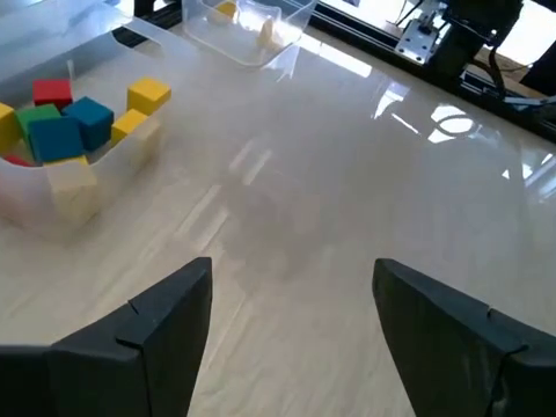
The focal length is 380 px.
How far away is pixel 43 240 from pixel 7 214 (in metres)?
0.032

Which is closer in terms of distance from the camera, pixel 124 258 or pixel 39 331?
pixel 39 331

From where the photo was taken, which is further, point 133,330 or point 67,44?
point 67,44

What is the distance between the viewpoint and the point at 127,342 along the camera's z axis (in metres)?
0.059

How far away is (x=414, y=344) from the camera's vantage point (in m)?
0.085

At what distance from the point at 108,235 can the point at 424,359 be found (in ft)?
0.833

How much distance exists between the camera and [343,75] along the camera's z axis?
0.550 m

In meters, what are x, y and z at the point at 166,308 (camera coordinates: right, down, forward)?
(-0.022, 0.020, 0.072)

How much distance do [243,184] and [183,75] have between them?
0.176 meters

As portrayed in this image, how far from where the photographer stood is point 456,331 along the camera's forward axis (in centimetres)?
7.0

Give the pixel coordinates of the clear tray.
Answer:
(26, 184)

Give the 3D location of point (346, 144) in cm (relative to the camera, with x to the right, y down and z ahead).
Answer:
(7.9, -7.5, 44.5)

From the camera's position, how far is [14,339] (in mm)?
214

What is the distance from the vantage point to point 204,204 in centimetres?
32.6

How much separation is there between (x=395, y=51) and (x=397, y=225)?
1.182ft

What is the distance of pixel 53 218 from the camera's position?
0.253 m

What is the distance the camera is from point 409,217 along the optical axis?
0.396 meters

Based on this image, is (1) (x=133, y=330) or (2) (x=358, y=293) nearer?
(1) (x=133, y=330)
